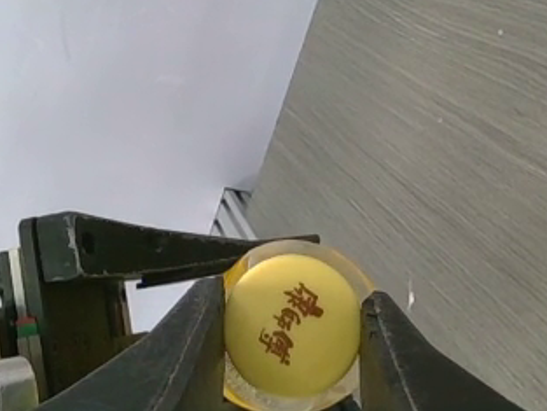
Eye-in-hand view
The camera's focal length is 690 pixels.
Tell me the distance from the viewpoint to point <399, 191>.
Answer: 50.7 centimeters.
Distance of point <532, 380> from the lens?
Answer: 36.3 centimeters.
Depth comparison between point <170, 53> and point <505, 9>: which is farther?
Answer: Point <170, 53>.
